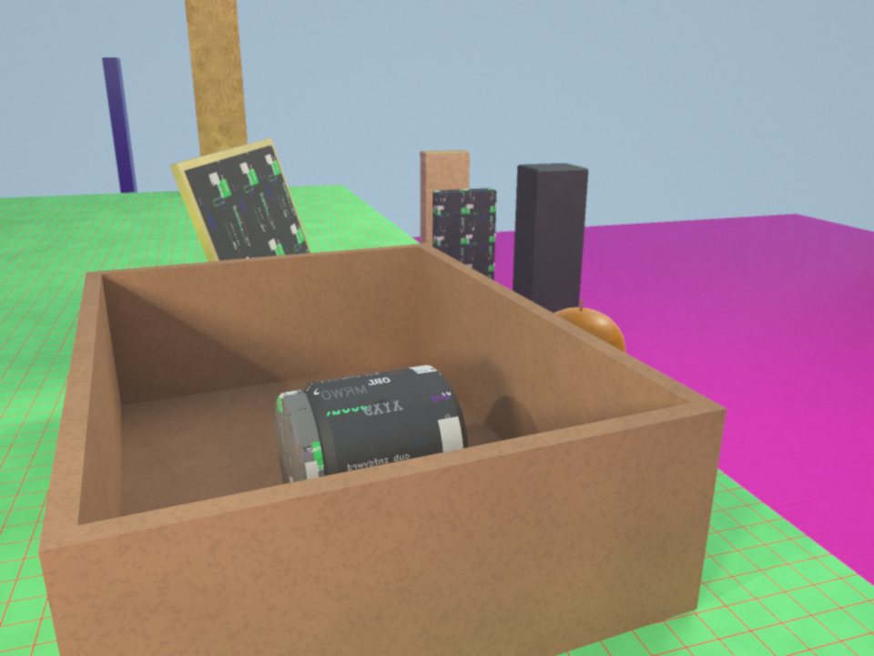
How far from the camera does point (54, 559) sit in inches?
9.80

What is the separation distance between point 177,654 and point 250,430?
1.023ft

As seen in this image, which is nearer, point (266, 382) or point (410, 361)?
point (266, 382)

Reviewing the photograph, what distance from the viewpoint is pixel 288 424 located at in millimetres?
425

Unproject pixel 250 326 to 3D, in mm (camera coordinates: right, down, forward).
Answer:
(-167, -1, 650)

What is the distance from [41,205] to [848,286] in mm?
3889

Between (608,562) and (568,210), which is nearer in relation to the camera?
(608,562)

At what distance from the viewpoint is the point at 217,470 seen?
0.52m

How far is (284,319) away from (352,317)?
2.54 inches

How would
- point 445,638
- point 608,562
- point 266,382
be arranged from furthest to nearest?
point 266,382, point 608,562, point 445,638

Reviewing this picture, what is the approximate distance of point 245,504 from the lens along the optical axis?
0.27 m

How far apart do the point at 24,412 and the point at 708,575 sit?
0.55m

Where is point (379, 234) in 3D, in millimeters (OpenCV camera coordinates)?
(-105, -170, 1322)

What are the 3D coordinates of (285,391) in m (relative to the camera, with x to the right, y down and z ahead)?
(-0.137, 0.057, 0.657)

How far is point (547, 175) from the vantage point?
175.7 centimetres

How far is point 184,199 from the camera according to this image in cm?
72.0

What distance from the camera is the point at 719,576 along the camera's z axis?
16.54 inches

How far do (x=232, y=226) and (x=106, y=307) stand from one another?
0.23 m

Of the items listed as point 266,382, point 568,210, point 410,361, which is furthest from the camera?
point 568,210

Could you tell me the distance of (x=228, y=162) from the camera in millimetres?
831

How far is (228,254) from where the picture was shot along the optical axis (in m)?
0.77

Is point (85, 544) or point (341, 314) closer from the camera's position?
point (85, 544)

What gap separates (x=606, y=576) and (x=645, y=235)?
508.7 cm
